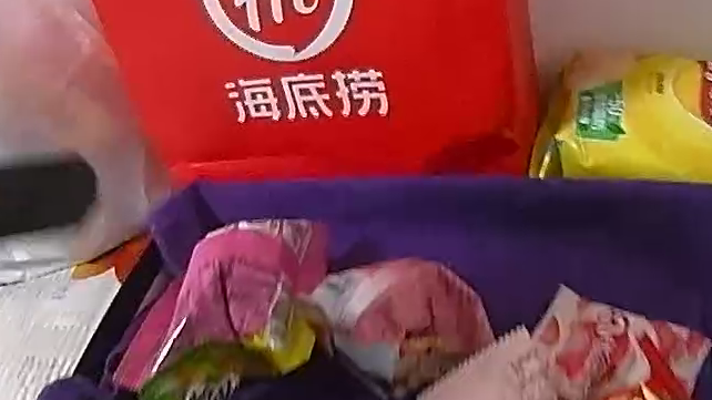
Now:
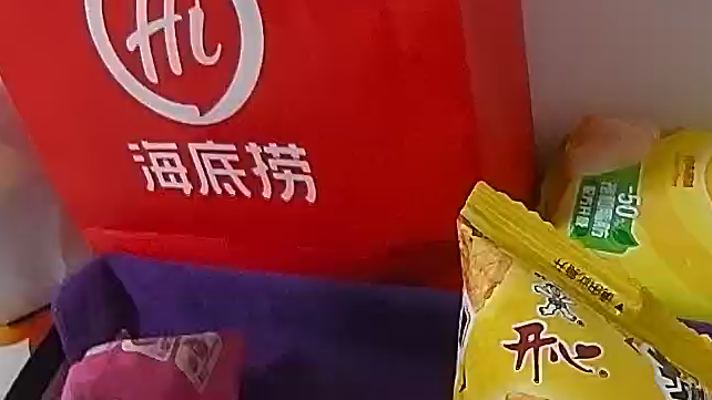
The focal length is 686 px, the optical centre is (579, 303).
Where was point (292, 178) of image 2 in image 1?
[368, 97]
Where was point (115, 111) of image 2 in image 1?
[218, 57]
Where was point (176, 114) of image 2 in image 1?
[274, 54]
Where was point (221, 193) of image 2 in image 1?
[306, 115]
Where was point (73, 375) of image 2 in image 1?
[200, 249]
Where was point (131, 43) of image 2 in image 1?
[239, 1]
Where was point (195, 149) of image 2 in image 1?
[287, 81]
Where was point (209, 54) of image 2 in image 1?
[307, 6]
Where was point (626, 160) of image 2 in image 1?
[611, 77]
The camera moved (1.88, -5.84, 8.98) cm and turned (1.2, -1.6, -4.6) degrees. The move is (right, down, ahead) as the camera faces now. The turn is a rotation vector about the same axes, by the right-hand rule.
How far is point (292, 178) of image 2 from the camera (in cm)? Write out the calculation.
Same point in image 1: (368, 97)
Lens distortion: too large to triangulate
Estimated depth ~ 24.0 cm
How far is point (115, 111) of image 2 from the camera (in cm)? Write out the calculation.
Same point in image 1: (218, 57)
Lens distortion: too large to triangulate
Estimated depth ~ 22.4 cm
